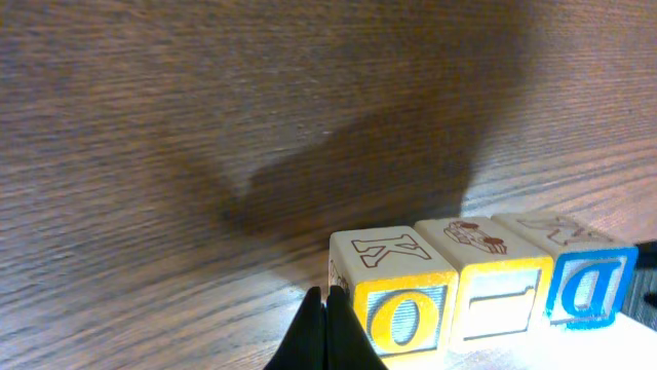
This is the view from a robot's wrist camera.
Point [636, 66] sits 18.3 cm from the camera.
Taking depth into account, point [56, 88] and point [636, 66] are 25.9 cm apart.
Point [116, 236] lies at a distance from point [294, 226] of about 4.8 cm.
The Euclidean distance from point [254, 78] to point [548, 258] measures 9.9 cm.
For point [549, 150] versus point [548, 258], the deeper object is point [549, 150].
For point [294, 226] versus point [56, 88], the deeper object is point [294, 226].
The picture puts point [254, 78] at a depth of 8.9 cm.
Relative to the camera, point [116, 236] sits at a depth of 8.3 cm.
